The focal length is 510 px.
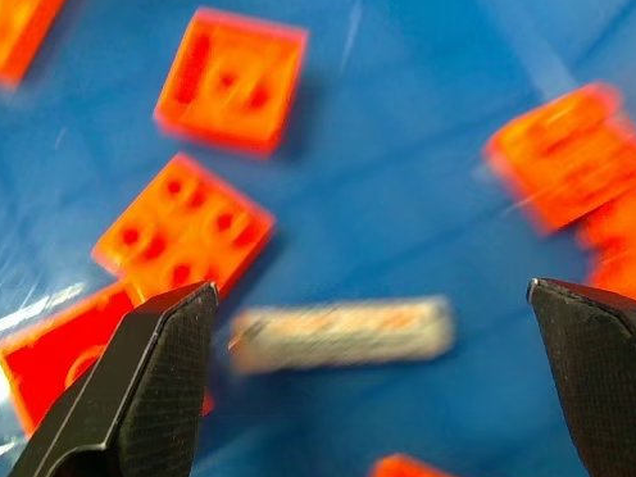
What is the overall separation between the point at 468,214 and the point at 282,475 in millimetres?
86

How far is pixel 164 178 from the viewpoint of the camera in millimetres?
132

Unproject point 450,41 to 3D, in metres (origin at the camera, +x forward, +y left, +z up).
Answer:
(0.172, -0.044, 0.065)

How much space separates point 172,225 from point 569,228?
109mm

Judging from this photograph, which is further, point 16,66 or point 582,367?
point 16,66

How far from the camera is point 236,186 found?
0.139 m

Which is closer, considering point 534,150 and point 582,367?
point 582,367

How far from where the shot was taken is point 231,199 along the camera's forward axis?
132 millimetres

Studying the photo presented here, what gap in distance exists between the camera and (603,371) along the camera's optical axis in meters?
0.079

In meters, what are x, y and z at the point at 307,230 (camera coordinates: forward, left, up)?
(0.136, 0.003, 0.002)

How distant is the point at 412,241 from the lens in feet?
0.457

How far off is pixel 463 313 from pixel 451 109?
66 millimetres

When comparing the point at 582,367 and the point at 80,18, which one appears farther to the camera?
the point at 80,18

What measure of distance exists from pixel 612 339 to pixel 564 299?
0.052 feet

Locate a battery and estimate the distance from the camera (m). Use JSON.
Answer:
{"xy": [344, 334], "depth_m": 0.122}

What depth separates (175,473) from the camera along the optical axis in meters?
0.072

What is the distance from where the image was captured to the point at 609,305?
8.0cm

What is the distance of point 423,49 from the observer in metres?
0.169
